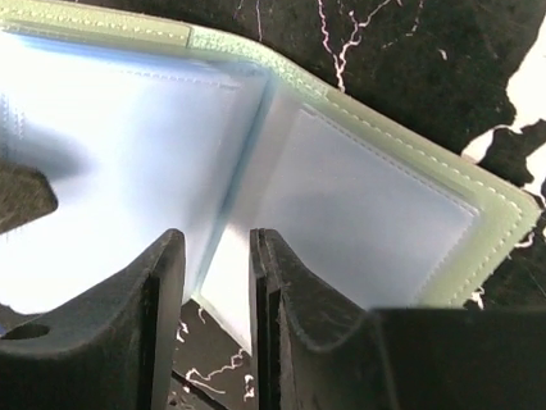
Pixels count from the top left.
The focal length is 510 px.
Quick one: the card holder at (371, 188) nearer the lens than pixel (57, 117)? No
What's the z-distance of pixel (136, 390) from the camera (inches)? 3.1 in
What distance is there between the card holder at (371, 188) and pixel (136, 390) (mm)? 85 mm
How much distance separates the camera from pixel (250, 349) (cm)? 19.6 cm
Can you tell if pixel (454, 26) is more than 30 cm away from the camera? No
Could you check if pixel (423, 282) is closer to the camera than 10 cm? No
